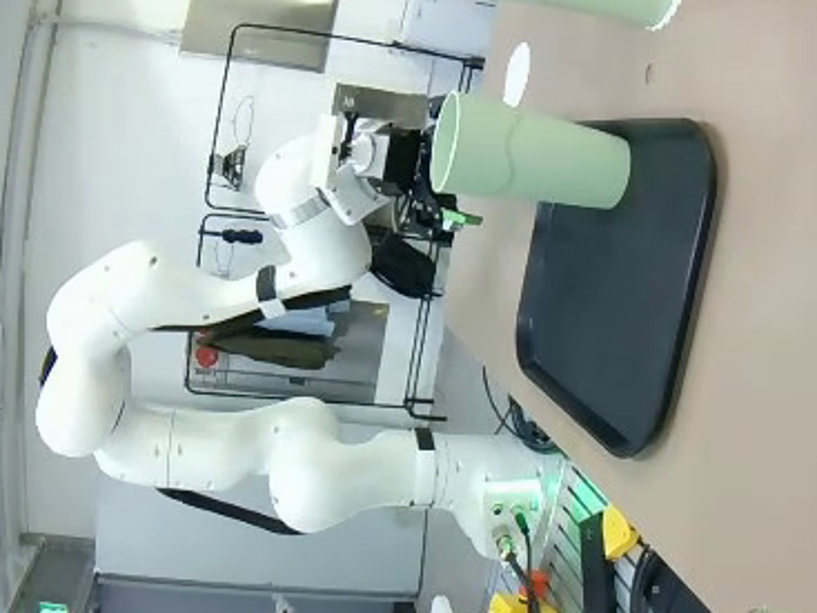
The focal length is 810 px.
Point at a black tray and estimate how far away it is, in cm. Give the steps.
Location: (615, 277)
Edges: (583, 423), (643, 122)
Size in pixels = sqrt((643 - 583)^2 + (423 - 122)^2) = 307 px
Real size ≈ 26.3 cm
Distance = focal length * real size / size in pixels = 810 * 26.3 / 307 = 69.4 cm
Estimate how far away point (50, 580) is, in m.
4.386
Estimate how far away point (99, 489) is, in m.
4.343
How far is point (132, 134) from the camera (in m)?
3.825
